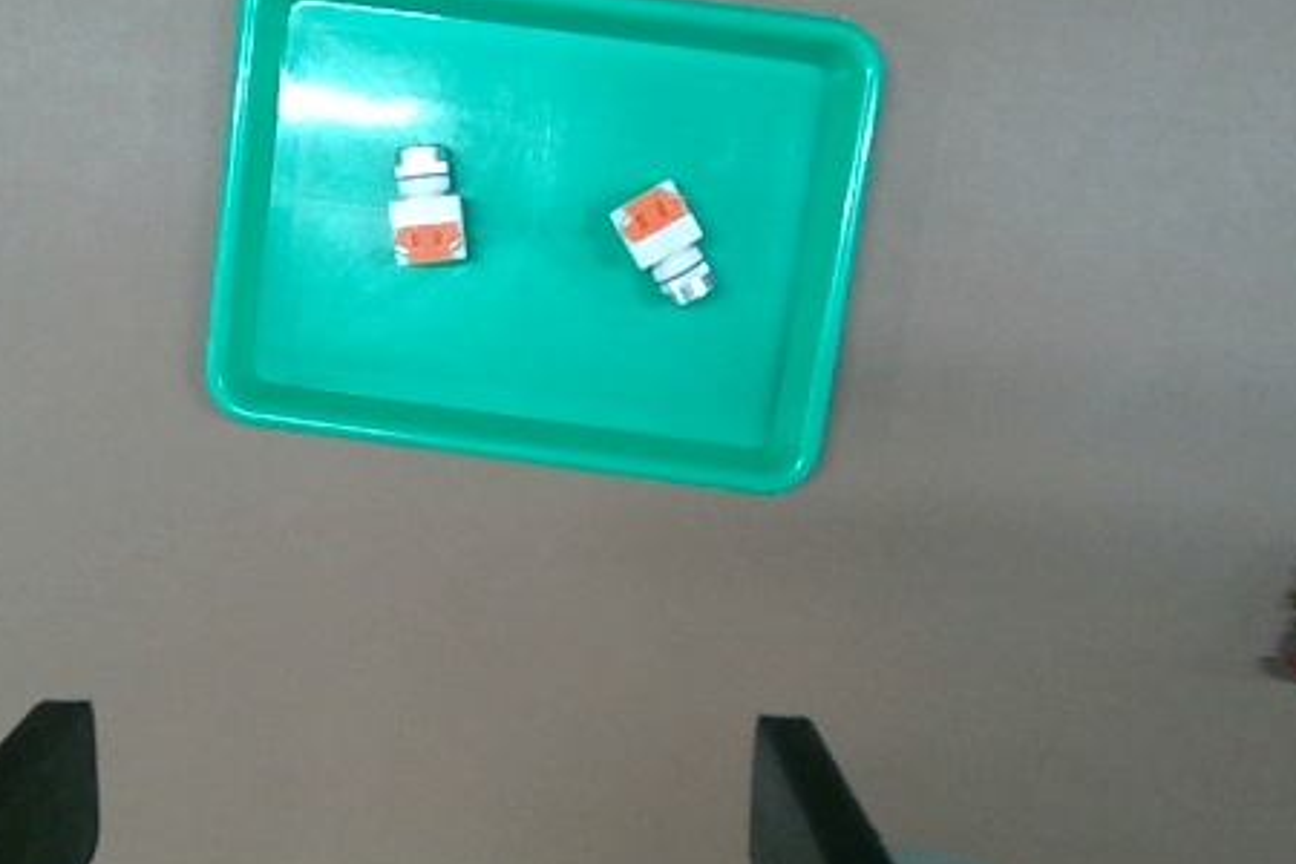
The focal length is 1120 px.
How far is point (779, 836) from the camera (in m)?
0.14
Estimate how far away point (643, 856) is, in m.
0.66
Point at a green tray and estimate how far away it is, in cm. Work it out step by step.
Pixel: (574, 99)
Edges: (226, 184), (846, 261)
Size in pixels = sqrt((846 - 226)**2 + (261 - 184)**2) = 625 px
True size ~ 33.3 cm
Depth = focal length * true size / size in pixels = 1120 * 33.3 / 625 = 59.7 cm
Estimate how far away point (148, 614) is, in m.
0.65
